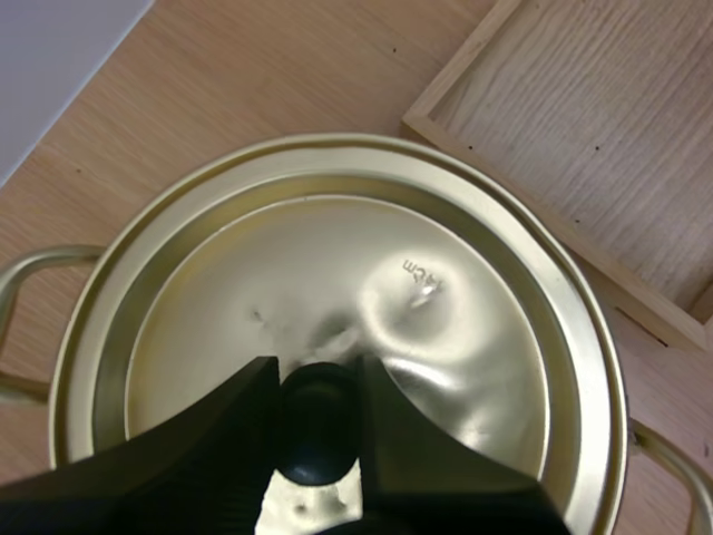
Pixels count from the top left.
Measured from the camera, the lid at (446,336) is 14cm away.
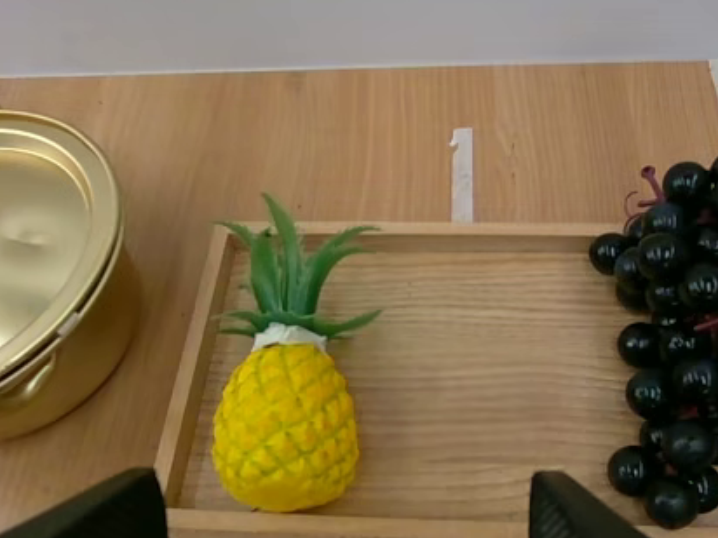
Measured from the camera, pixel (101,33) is 46cm away.
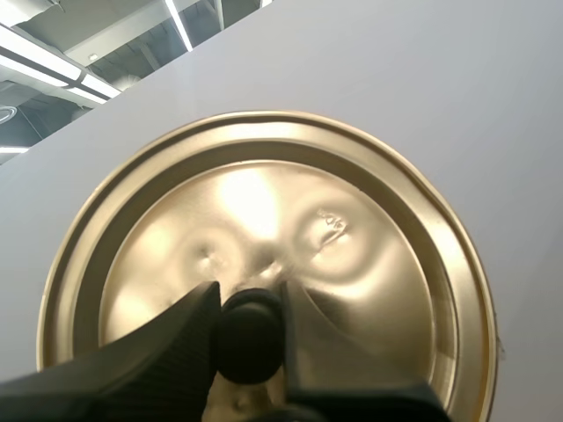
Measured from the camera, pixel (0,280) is 35cm away.
